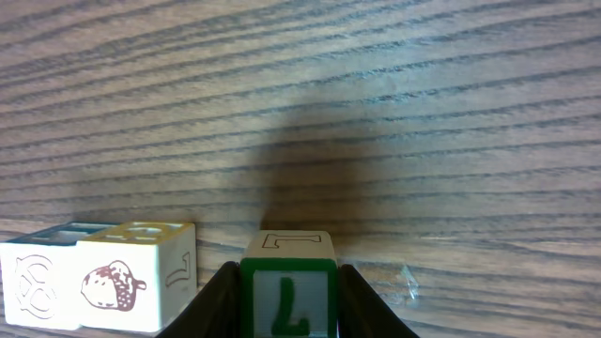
> Does nudging the teal-faced cube at (288, 268) toward the right edge of the picture mean closing in on the wooden cube at (136, 259) sideways?
no
> Dragging the wooden cube at (136, 259) to the right in the image: toward the centre or away from the centre?
toward the centre
